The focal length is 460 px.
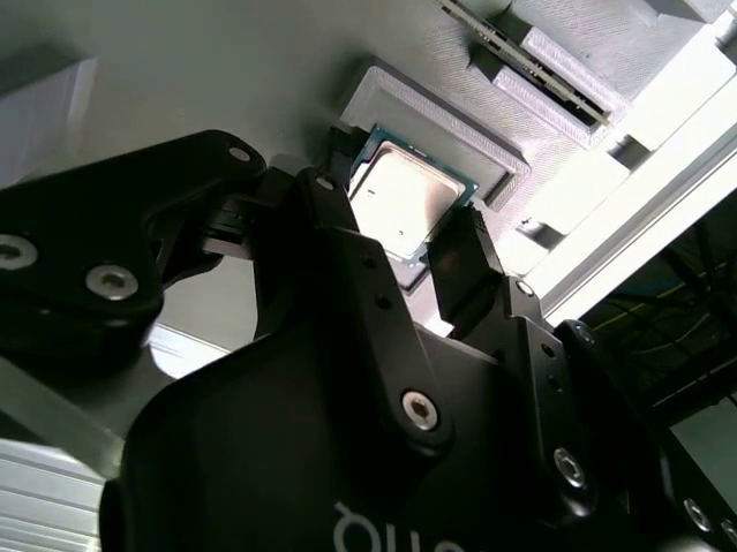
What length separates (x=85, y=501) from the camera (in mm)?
297

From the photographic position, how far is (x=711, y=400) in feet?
3.33

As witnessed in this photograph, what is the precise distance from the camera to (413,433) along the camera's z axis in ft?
0.21

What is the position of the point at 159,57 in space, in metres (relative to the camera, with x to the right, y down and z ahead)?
(-0.059, -0.063, 0.129)

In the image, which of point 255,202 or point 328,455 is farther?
point 255,202

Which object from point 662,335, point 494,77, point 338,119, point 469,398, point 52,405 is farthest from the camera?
point 662,335

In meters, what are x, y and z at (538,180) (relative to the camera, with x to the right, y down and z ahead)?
(0.057, -0.032, 0.152)

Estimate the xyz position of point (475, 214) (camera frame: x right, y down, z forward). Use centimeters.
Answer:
(3.6, -2.0, 15.2)

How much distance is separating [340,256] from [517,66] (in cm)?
6.7

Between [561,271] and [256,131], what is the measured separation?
129 mm

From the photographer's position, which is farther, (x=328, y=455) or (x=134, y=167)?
(x=134, y=167)

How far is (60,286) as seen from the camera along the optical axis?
60 mm

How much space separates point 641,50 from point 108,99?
0.16m

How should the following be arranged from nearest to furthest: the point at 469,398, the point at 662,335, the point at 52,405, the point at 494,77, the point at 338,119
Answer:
the point at 52,405
the point at 469,398
the point at 494,77
the point at 338,119
the point at 662,335

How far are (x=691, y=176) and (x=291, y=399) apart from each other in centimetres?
16.4

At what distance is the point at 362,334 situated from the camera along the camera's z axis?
2.95 inches

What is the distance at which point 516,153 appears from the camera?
0.459 feet

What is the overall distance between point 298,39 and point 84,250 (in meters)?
0.09

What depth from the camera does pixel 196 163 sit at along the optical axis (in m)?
0.10

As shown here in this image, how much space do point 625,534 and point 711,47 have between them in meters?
0.14

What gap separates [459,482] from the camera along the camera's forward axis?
69 millimetres

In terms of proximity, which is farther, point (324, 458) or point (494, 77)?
point (494, 77)

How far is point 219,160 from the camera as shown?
101mm
